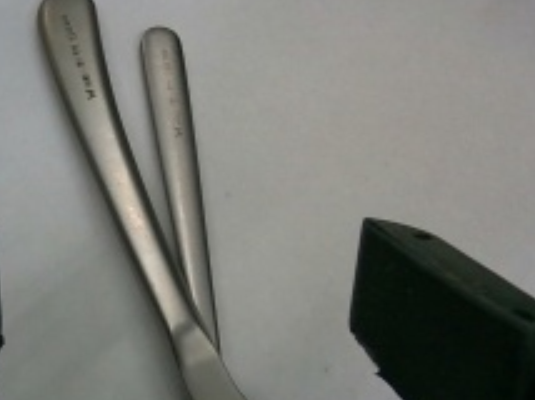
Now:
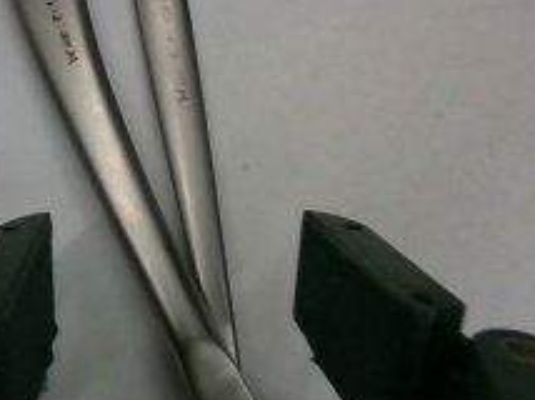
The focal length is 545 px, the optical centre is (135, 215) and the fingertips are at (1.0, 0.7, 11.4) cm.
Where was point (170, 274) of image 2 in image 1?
[164, 272]
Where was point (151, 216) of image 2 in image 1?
[150, 223]
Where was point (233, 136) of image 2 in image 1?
[218, 168]
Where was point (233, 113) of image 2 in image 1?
[219, 150]
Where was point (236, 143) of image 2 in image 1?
[220, 174]
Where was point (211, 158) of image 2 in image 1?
[200, 184]
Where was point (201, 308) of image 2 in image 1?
[189, 302]
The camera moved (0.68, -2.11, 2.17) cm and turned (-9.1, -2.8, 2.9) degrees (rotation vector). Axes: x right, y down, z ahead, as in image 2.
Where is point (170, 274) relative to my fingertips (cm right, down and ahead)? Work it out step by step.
Same point in image 1: (164, 272)
Lens distortion: small
With the camera's turn undone = (164, 272) rotated by (9.1, 2.8, -2.9) degrees = (191, 183)
Disparity in y = 183 - 274 = -91 px
Pixels from centre = 183 - 215 = -32 px
Depth = (focal length * move down - pixels from centre * move ahead) / disparity = (545 * (-2.11) - (-32) * 2.17) / (-91) = (-1149.95 - (-69.44)) / (-91) = -1080.51 / (-91) = 11.9 cm
Right of the camera = (x - centre x) * depth / focal length = (170 - 135) * 11.9 / 545 = 0.8 cm
Down from the camera = (y - centre y) * depth / focal length = (274 - 215) * 11.9 / 545 = 1.3 cm
From the fingertips = (right, down, depth) - fingertips = (0.8, 1.3, 11.9) - (1.0, 0.7, 11.4) = (-0.2, 0.6, 0.5) cm
Between the fingers? yes
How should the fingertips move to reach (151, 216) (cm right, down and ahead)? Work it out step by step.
Same point in image 1: (150, 223)
Lens distortion: small
With the camera's turn undone = (150, 223) rotated by (9.1, 2.8, -2.9) degrees = (175, 134)
Disparity in y = 134 - 216 = -82 px
Pixels from centre = 134 - 215 = -81 px
Depth = (focal length * move down - pixels from centre * move ahead) / disparity = (545 * (-2.11) - (-81) * 2.17) / (-82) = (-1149.95 - (-175.77)) / (-82) = -974.18 / (-82) = 11.9 cm
Right of the camera = (x - centre x) * depth / focal length = (151 - 135) * 11.9 / 545 = 0.3 cm
Down from the camera = (y - centre y) * depth / focal length = (216 - 215) * 11.9 / 545 = 0.0 cm
From the fingertips = (right, down, depth) - fingertips = (0.3, 0.0, 11.9) - (1.0, 0.7, 11.4) = (-0.7, -0.7, 0.5) cm
Between the fingers? maybe
